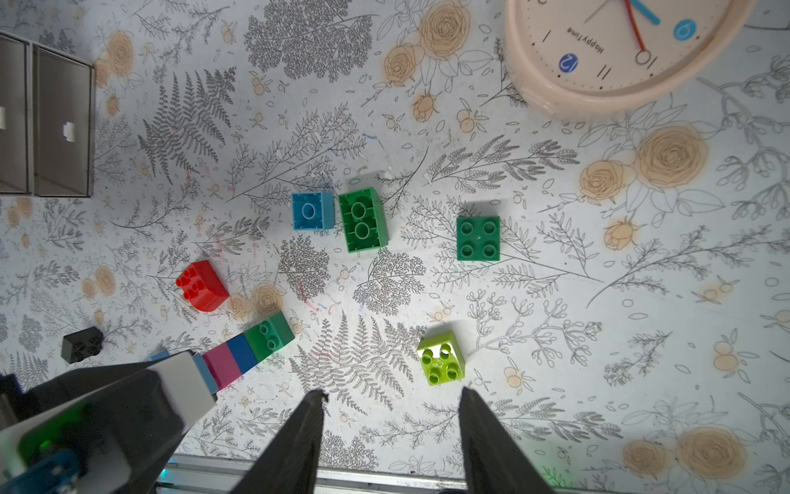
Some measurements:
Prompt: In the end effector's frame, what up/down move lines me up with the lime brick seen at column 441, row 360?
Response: Down 94 millimeters

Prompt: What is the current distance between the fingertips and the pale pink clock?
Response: About 221 millimeters

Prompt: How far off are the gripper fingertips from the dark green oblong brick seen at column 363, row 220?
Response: About 158 millimeters

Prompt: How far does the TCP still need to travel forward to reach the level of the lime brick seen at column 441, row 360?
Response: About 105 millimeters

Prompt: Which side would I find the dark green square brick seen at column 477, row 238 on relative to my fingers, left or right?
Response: Right

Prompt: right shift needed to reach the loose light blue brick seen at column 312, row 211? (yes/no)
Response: No

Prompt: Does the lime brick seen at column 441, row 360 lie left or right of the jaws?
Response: Right

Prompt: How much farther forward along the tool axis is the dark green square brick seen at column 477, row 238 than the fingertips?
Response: About 129 millimeters

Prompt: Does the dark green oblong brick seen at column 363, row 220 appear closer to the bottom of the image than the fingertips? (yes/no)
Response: No

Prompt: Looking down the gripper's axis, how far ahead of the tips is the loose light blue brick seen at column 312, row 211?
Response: About 175 millimeters

